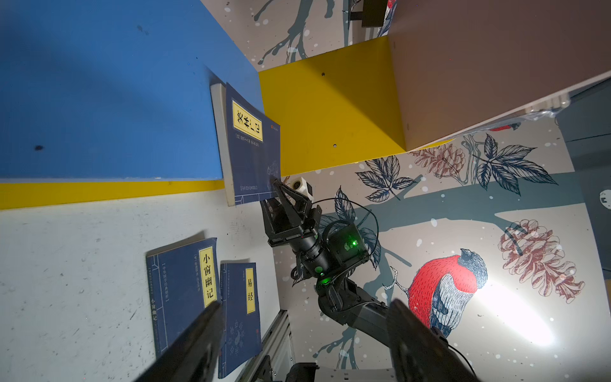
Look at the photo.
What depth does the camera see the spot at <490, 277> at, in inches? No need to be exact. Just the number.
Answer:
26
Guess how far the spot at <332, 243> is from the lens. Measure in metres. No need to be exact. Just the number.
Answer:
0.41
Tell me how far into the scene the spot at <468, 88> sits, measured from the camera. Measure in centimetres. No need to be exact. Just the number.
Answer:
19
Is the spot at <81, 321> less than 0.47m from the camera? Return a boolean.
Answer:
true
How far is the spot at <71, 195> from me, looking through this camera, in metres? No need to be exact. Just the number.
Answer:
0.21
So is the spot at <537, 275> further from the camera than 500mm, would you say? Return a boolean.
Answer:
true
